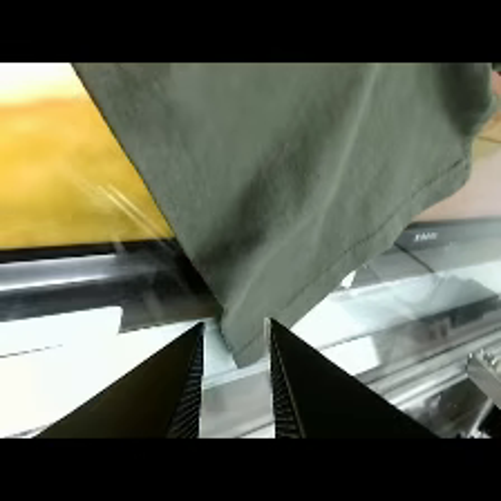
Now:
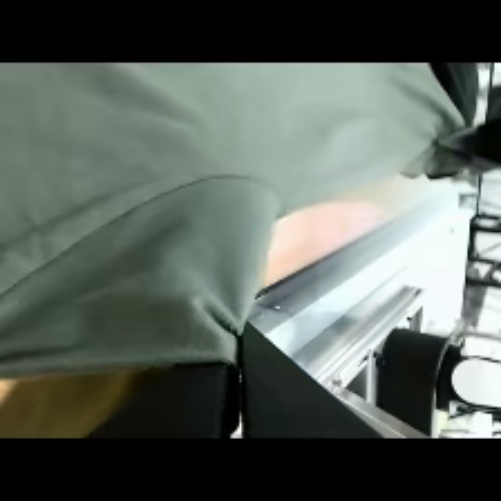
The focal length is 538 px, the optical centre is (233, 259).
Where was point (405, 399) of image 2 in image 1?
out of view
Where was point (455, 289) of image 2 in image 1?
out of view
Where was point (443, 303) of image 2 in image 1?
out of view
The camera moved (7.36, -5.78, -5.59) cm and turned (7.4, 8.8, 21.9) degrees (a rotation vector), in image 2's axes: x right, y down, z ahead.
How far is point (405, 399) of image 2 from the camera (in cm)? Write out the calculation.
Match in image 1: out of view, so can't triangulate
Depth by eye ≈ 65.9 cm
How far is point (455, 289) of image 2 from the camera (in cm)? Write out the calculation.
Match in image 1: out of view, so can't triangulate
Depth by eye ≈ 107.7 cm
